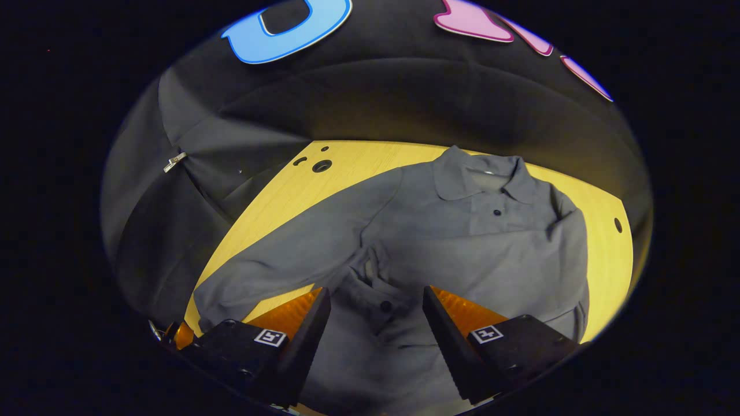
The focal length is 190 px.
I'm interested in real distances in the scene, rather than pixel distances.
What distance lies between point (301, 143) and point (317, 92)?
26.4 cm

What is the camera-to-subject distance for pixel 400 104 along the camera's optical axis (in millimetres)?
305

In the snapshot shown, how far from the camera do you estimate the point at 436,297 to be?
117 mm

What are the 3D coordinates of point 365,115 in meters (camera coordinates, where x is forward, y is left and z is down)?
(0.365, 0.013, -0.250)

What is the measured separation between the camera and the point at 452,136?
1.160 ft

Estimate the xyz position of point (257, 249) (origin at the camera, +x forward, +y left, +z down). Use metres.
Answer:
(0.315, 0.227, 0.082)

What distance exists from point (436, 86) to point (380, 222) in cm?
28.8

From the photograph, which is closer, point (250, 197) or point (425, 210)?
point (425, 210)

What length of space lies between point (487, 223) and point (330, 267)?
10.27 inches

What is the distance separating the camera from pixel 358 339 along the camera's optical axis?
0.617ft

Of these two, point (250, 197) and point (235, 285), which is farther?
point (250, 197)

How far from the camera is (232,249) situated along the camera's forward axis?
0.340 meters

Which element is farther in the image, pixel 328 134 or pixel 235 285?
pixel 328 134

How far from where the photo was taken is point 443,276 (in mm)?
218

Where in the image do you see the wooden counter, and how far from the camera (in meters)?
(277, 196), 0.411 meters

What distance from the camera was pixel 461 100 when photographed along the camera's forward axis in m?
0.243

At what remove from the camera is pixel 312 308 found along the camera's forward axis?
0.347 ft

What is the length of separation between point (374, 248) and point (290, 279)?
0.524 feet
